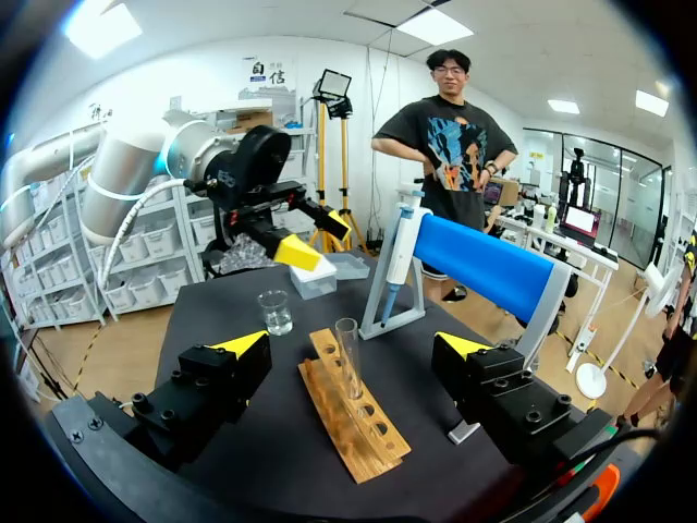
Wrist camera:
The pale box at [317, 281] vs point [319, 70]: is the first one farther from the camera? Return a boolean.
False
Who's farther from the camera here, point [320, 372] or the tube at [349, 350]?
Point [320, 372].
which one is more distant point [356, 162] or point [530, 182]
Point [530, 182].
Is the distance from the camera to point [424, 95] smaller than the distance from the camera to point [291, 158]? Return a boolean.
False
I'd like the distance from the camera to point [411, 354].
0.41 m.
